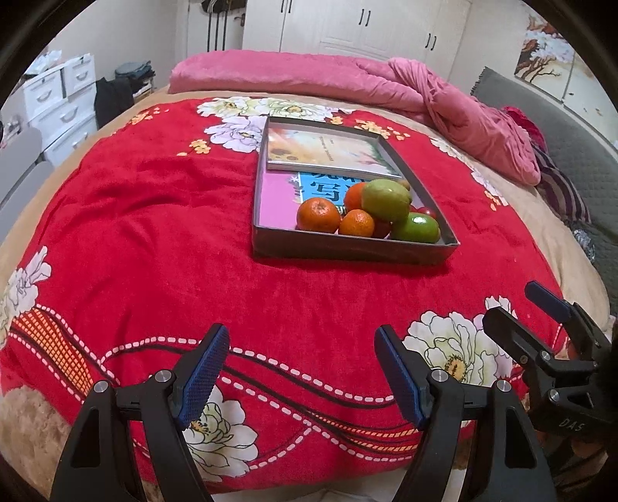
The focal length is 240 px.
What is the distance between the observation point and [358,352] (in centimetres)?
17.8

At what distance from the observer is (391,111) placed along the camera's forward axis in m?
0.698

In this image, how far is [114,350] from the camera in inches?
5.38

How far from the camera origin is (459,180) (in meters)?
0.390

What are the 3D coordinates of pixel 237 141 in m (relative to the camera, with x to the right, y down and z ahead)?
(-0.108, -0.199, 0.337)

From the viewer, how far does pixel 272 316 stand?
0.181 meters

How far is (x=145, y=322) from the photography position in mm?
158

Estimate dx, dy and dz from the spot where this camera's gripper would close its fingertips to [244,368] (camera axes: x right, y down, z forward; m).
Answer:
(-0.042, 0.039, 0.023)

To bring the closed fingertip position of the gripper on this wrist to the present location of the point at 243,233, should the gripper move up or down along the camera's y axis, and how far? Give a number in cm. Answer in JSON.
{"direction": "up", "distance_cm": 6.6}

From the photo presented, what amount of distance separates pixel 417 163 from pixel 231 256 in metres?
0.393

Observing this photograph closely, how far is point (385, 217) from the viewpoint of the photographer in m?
0.214

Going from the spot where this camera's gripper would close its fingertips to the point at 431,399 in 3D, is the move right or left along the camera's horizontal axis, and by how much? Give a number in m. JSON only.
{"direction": "right", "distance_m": 0.044}

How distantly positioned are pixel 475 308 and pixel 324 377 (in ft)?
0.622

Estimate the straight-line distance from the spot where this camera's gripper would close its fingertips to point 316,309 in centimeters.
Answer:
6.3

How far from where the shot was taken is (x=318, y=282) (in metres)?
0.208

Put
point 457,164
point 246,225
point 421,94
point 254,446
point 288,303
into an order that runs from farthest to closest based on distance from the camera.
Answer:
point 421,94 > point 457,164 > point 246,225 > point 288,303 > point 254,446

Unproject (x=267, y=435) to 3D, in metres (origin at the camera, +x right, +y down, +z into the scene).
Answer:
(-0.026, 0.120, 0.135)

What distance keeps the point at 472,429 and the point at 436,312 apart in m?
0.130

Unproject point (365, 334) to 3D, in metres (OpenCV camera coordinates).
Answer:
(0.050, 0.058, 0.188)

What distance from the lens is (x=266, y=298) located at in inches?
7.43

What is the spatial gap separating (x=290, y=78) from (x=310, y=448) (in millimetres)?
852

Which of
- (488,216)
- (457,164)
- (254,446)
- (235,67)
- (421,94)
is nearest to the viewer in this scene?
(254,446)

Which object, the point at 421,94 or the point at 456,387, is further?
the point at 421,94

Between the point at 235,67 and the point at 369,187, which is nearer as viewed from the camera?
the point at 369,187

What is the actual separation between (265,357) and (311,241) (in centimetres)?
10.4

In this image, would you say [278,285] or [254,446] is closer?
[254,446]

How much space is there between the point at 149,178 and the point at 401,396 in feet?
1.127
